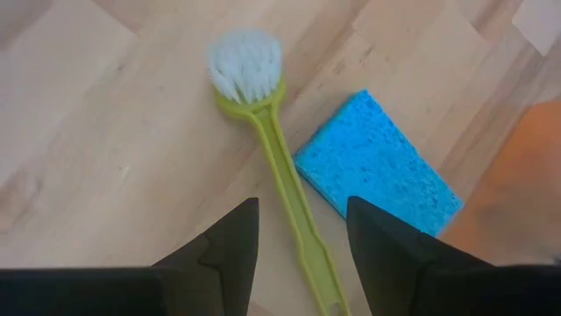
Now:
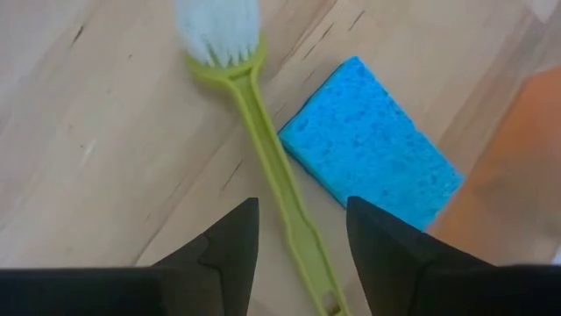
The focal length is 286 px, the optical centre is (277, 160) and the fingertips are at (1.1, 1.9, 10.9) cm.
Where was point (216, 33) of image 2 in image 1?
[242, 74]
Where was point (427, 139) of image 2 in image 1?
[428, 165]
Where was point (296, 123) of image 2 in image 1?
[310, 150]
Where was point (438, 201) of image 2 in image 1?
[439, 223]
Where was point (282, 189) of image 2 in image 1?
[295, 210]
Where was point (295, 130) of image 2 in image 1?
[309, 156]
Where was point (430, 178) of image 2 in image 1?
[431, 201]
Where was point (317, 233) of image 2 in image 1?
[327, 250]
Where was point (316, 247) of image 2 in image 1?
[325, 262]
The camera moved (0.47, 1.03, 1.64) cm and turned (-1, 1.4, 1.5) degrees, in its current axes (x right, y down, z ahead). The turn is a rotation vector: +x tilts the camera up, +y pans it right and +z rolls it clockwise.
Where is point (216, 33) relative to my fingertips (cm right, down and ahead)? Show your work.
Match in image 1: (242, 74)
Lens distortion: small
With the camera's turn undone = (242, 74) rotated by (1, -1.4, -1.5) degrees = (232, 69)
Disparity in y = 69 - 33 = 36 px
Pixels from centre = 69 - 160 = -91 px
Depth = (focal length · move down - pixels from centre · move ahead) / disparity = (286 · 1.03 - (-91) · 1.64) / 36 = (294.58 - (-149.24)) / 36 = 443.82 / 36 = 12.3 cm
Right of the camera = (x - centre x) · depth / focal length = (216 - 277) · 12.3 / 286 = -2.6 cm
Down from the camera = (y - centre y) · depth / focal length = (33 - 160) · 12.3 / 286 = -5.5 cm
Offset = (right, down, depth) - fingertips = (-2.6, -5.5, 12.3) - (1.1, 1.9, 10.9) = (-3.7, -7.4, 1.4) cm
Between the fingers? no
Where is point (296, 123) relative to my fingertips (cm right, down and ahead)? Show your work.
Match in image 1: (310, 150)
Lens distortion: small
With the camera's turn undone = (310, 150) rotated by (1, -1.4, -1.5) degrees = (303, 144)
Disparity in y = 144 - 123 = 21 px
Pixels from centre = 144 - 160 = -16 px
Depth = (focal length · move down - pixels from centre · move ahead) / disparity = (286 · 1.03 - (-16) · 1.64) / 21 = (294.58 - (-26.24)) / 21 = 320.82 / 21 = 15.3 cm
Right of the camera = (x - centre x) · depth / focal length = (296 - 277) · 15.3 / 286 = 1.0 cm
Down from the camera = (y - centre y) · depth / focal length = (123 - 160) · 15.3 / 286 = -2.0 cm
Offset = (right, down, depth) - fingertips = (1.0, -2.0, 15.3) - (1.1, 1.9, 10.9) = (-0.1, -3.9, 4.4) cm
Between the fingers? no
